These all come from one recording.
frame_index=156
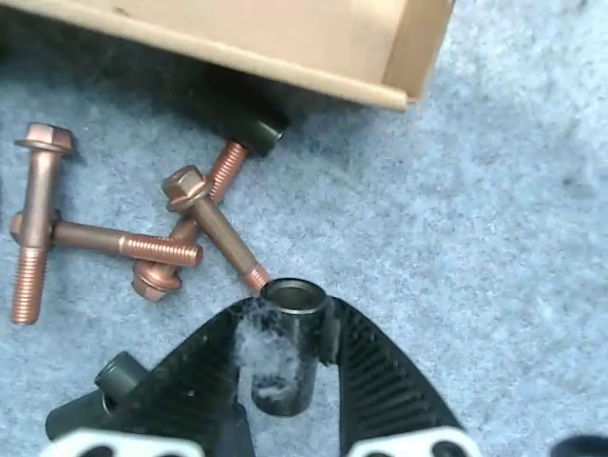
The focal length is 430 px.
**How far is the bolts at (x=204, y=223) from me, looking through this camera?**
0.160 m

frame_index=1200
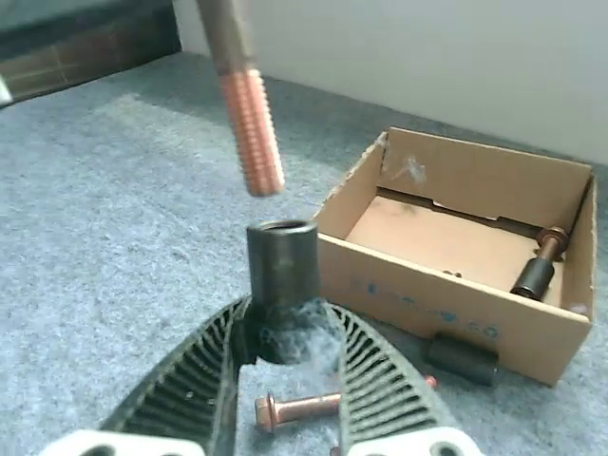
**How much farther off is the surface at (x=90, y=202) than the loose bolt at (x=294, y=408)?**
0.166 m

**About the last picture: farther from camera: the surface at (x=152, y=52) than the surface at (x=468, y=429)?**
yes

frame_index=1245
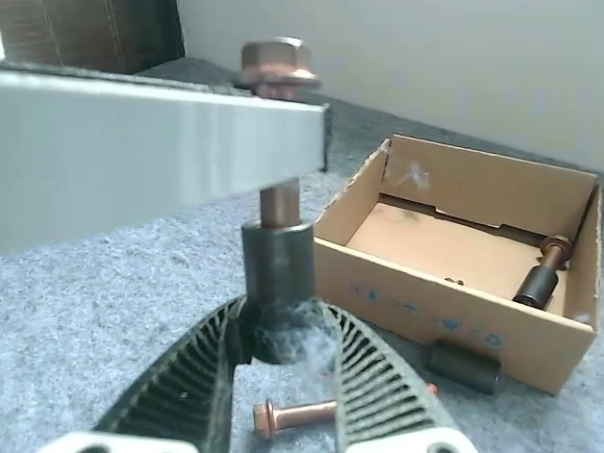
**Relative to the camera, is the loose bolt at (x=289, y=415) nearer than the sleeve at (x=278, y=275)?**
no

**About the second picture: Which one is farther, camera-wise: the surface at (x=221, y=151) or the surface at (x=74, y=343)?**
the surface at (x=221, y=151)

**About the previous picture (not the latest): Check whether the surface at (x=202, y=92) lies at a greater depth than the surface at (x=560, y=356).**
yes

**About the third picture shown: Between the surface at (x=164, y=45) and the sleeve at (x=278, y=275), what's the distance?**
0.715 m

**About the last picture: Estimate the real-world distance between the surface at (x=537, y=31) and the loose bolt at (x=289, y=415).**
0.388 m

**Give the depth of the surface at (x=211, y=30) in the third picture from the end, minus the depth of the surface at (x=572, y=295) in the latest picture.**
-0.108 m

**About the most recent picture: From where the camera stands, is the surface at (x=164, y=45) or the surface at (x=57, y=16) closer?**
the surface at (x=57, y=16)

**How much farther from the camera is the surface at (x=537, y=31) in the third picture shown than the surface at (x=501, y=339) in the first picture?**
0.192 m

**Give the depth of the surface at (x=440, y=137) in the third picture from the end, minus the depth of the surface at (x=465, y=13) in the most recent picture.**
-0.255 m

